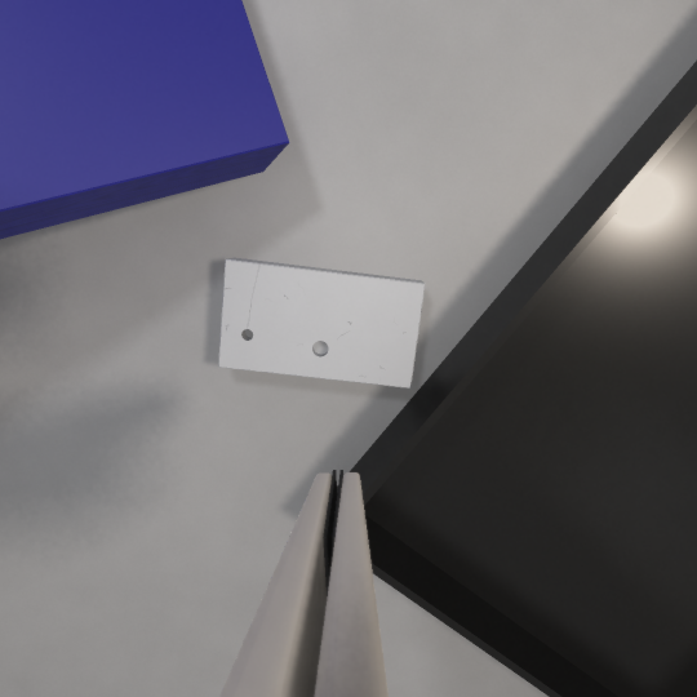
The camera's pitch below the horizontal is 78°.
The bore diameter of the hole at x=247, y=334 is 0.5 centimeters.
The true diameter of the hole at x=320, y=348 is 0.7 centimeters.
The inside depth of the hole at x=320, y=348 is 0.5 centimeters.
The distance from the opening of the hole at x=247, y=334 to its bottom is 0.7 centimeters.
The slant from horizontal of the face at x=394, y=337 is 0°.
